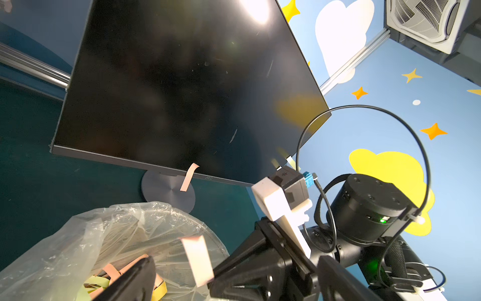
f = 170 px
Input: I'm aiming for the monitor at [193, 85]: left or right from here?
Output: left
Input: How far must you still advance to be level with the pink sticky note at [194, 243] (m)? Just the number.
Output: 0.042
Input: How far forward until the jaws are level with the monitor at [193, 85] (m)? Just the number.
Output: 0.241
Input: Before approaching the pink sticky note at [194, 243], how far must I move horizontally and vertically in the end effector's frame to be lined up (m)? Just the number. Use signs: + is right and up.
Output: [-0.038, -0.040]
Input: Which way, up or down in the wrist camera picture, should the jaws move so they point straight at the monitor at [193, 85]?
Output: up
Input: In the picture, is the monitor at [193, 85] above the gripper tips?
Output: yes
